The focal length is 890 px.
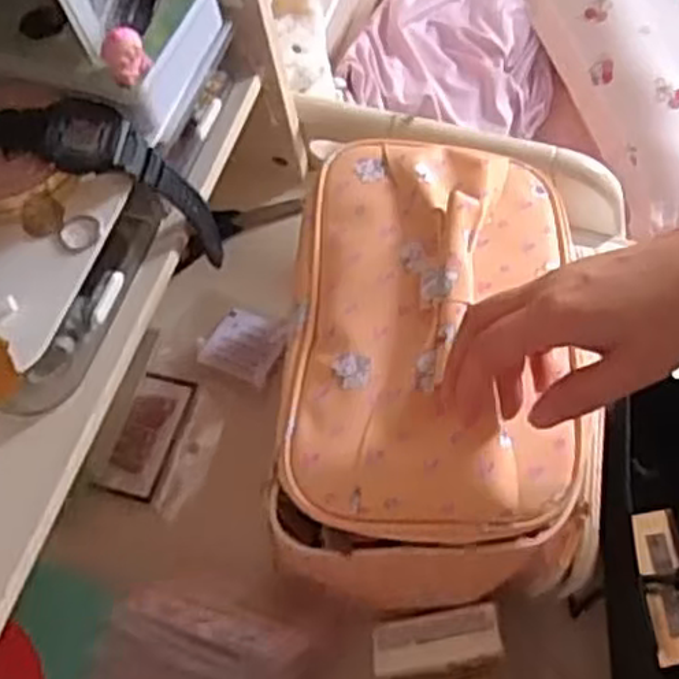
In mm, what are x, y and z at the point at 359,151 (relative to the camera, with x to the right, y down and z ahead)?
(12, -114, 527)

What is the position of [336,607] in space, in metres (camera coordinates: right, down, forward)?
(0.004, 0.150, 0.570)

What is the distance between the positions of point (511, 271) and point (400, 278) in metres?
0.063

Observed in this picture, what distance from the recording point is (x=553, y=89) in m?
0.968

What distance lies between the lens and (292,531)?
472 millimetres

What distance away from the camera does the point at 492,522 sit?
45.0cm

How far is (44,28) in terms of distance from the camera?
1.596 feet

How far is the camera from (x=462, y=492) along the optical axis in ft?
1.451

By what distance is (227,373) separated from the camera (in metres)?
0.647

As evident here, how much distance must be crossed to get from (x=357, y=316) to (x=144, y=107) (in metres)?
0.158

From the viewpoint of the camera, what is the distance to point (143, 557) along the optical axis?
0.611 m

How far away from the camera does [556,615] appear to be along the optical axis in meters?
0.567

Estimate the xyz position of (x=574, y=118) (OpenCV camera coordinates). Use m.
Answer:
(0.265, -0.248, 0.951)

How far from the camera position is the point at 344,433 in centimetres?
45.4
